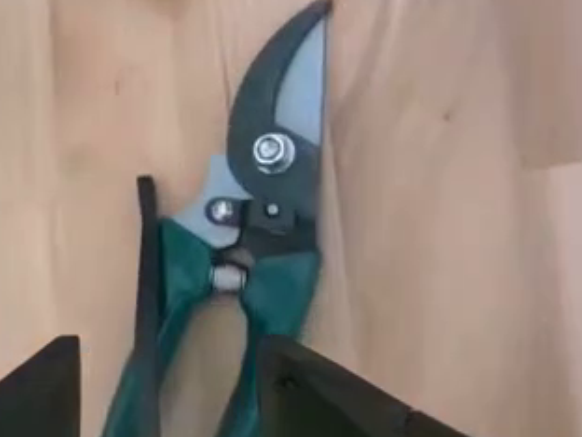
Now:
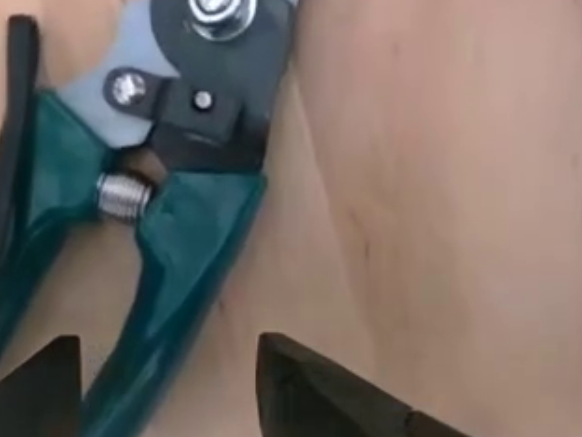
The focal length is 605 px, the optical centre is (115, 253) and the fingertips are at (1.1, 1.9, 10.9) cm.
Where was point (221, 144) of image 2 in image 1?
[288, 232]
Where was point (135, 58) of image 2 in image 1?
[223, 191]
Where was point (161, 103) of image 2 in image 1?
[245, 215]
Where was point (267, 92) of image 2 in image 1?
[310, 200]
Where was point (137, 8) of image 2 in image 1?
[219, 161]
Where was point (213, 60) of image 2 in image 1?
[273, 186]
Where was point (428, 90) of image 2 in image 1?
[418, 227]
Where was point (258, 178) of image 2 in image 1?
[316, 254]
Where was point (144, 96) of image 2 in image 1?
[232, 214]
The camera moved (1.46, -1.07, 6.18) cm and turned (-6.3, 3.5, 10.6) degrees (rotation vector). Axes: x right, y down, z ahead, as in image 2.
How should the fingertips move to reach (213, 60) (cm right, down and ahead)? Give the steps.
In image 1: (273, 186)
Lens distortion: small
With the camera's turn undone = (273, 186) rotated by (6.3, -3.5, -10.6) degrees = (216, 94)
Disparity in y = 94 − 60 = 34 px
Pixels from centre = 94 − 253 = -159 px
Depth = (focal length × move down − pixels from centre × move ahead) ÷ disparity = (605 × (-1.07) − (-159) × 6.18) ÷ 34 = (-647.35 − (-982.62)) ÷ 34 = 335.27 ÷ 34 = 9.9 cm
Right of the camera = (x − centre x) × depth ÷ focal length = (213 − 115) × 9.9 ÷ 605 = 1.6 cm
Down from the camera = (y − centre y) × depth ÷ focal length = (60 − 253) × 9.9 ÷ 605 = -3.2 cm
Offset = (right, down, depth) − fingertips = (1.6, -3.2, 9.9) − (1.1, 1.9, 10.9) = (0.5, -5.1, -1.0) cm
Between the fingers? no
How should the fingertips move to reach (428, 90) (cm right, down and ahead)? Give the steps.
In image 1: (418, 227)
Lens distortion: small
With the camera's turn undone = (418, 227) rotated by (6.3, -3.5, -10.6) degrees = (362, 110)
Disparity in x = 362 − 428 = -66 px
Pixels from centre = 362 − 115 = 247 px
Depth = (focal length × move right − pixels from centre × move ahead) ÷ disparity = (605 × 1.46 − 247 × 6.18) ÷ (-66) = (883.3 − 1526.46) ÷ (-66) = -643.16 ÷ (-66) = 9.7 cm
Right of the camera = (x − centre x) × depth ÷ focal length = (428 − 115) × 9.7 ÷ 605 = 5.0 cm
Down from the camera = (y − centre y) × depth ÷ focal length = (90 − 253) × 9.7 ÷ 605 = -2.6 cm
Offset = (right, down, depth) − fingertips = (5.0, -2.6, 9.7) − (1.1, 1.9, 10.9) = (3.9, -4.5, -1.2) cm
Between the fingers? no
